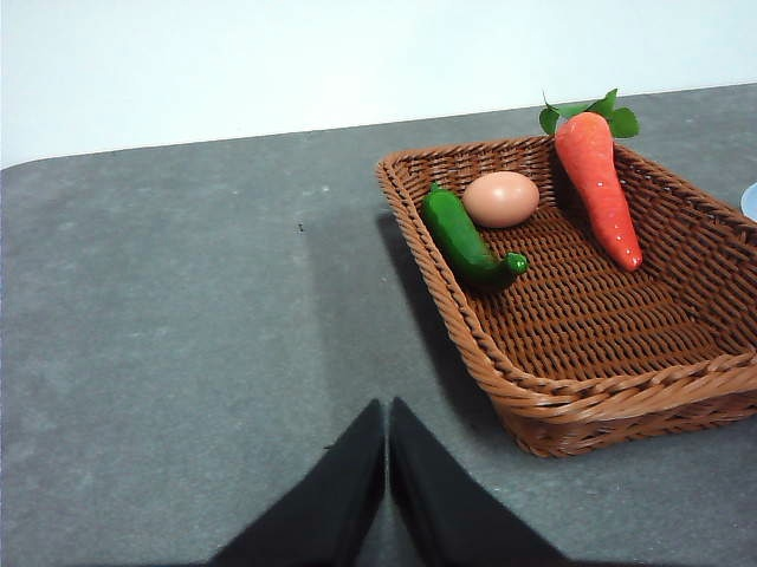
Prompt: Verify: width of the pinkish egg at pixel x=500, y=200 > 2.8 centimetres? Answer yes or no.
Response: yes

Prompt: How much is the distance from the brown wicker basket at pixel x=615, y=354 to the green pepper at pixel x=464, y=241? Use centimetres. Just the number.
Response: 11.8

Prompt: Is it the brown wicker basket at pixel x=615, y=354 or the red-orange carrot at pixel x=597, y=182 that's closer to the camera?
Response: brown wicker basket

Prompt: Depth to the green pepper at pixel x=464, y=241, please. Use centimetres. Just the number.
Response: 36.0

